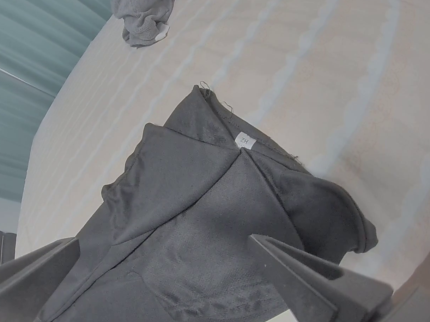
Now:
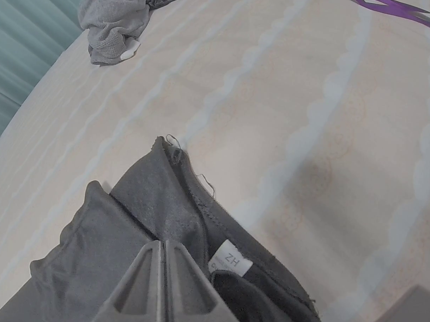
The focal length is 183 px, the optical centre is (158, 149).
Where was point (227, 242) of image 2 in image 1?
[241, 132]
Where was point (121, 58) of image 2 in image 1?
[156, 39]
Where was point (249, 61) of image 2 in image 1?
[251, 31]
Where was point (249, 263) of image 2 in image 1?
[254, 140]
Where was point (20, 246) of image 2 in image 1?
[83, 193]
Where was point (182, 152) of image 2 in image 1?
[210, 91]
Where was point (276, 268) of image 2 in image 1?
[271, 142]
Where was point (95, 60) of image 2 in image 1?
[133, 43]
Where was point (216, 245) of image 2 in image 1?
[235, 136]
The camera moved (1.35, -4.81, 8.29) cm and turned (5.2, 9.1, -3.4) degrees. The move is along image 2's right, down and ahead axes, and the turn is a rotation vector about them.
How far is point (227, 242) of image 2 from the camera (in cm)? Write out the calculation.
Match in image 1: (241, 132)
Lens distortion: too large to triangulate
Depth ≈ 9.2 cm
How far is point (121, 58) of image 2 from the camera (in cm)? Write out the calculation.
Match in image 1: (156, 39)
Lens distortion: too large to triangulate
Depth ≈ 28.8 cm
